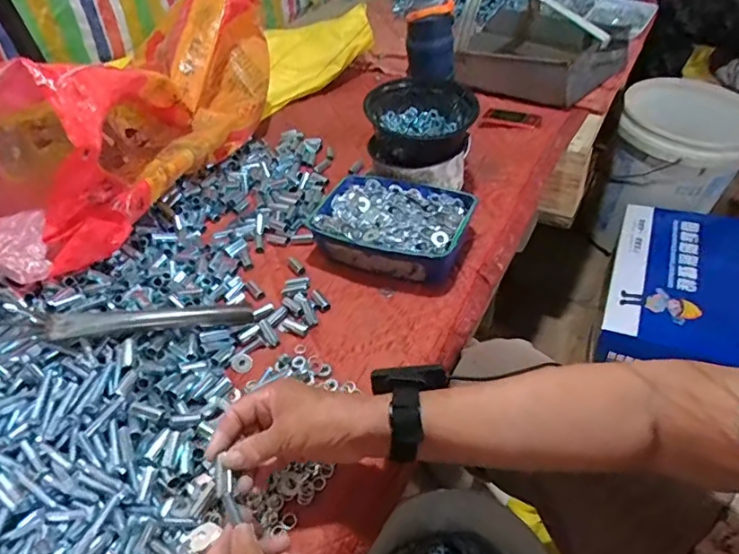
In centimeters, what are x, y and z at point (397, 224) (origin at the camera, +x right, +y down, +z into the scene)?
(3.7, -7.0, 67.0)

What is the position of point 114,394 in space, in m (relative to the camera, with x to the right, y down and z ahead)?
(-0.264, 0.122, 0.524)

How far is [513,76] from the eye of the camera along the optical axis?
954mm

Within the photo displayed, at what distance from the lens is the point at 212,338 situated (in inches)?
23.55

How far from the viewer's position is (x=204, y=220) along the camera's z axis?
794 millimetres

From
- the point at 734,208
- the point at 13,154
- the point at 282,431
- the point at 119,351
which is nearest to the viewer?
the point at 282,431

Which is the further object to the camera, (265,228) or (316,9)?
(316,9)

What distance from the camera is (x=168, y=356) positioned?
57.4cm

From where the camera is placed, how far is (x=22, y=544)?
1.434 ft

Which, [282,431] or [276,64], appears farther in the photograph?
[276,64]

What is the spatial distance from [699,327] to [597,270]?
423 mm

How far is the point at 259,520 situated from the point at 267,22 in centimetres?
142.7

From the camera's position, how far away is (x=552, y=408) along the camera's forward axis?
414 millimetres

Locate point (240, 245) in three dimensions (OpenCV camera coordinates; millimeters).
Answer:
(-189, -47, 742)

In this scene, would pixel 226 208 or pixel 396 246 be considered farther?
pixel 226 208

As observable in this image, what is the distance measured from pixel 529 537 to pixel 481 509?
7.4 centimetres

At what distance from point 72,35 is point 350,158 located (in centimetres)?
61.6

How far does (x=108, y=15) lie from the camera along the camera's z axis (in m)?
1.039

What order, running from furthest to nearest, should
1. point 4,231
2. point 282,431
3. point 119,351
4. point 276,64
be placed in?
1. point 276,64
2. point 4,231
3. point 119,351
4. point 282,431

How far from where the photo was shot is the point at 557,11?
1.006 meters

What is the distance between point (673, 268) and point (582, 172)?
10.27 inches

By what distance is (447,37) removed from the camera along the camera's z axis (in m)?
0.785

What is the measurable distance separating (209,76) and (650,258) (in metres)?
0.889
